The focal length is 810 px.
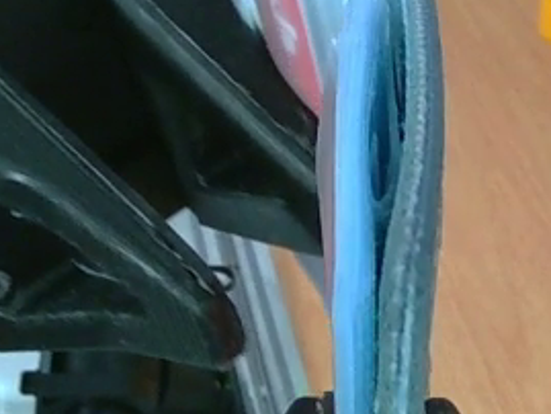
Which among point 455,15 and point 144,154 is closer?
point 144,154

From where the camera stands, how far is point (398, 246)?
0.078 metres

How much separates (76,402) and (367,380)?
413 mm

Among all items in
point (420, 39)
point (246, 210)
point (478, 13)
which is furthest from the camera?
point (478, 13)

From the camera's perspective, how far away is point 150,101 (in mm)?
181

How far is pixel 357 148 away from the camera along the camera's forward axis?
8.4 cm

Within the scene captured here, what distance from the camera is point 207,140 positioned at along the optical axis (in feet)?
0.571

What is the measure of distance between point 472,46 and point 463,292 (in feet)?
0.626

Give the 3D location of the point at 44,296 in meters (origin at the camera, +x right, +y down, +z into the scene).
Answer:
(-0.044, 0.017, 0.161)

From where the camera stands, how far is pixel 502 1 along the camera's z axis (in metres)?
0.582

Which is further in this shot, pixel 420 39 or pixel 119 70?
pixel 119 70

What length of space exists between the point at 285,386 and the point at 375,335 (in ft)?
1.607

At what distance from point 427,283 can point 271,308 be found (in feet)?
1.691

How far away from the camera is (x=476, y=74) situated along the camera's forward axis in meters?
0.569

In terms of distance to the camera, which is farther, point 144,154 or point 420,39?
point 144,154

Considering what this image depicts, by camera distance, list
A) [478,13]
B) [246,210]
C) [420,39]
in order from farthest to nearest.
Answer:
[478,13] → [246,210] → [420,39]

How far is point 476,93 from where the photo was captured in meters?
0.562

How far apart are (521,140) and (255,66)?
41.7 cm

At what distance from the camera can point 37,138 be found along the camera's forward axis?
0.430 feet

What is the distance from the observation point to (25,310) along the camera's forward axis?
0.518 ft

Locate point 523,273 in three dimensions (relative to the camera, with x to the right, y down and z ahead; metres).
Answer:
(0.153, 0.041, 0.487)

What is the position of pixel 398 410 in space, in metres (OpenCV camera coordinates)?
(0.011, 0.019, 0.074)
